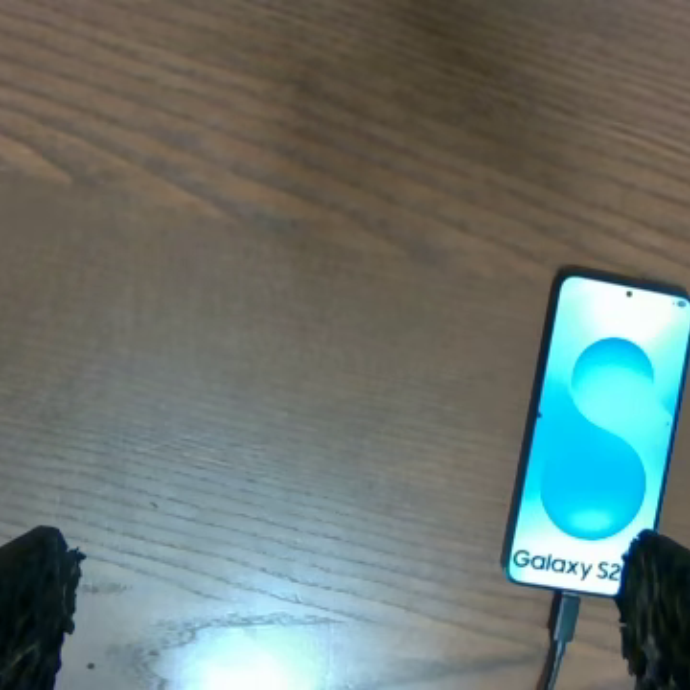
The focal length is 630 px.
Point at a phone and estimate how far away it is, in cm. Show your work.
Position in the image: (620, 319)
Edges: (570, 591), (628, 278)
Size in pixels = √((628 − 570)² + (591 − 278)²) = 318 px
True size ≈ 15.9 cm
Distance from the camera = focal length × true size ÷ size in pixels = 630 × 15.9 ÷ 318 = 31.5 cm
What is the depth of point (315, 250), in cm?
29.9
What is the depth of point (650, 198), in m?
0.317
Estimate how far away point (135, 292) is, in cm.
29.0
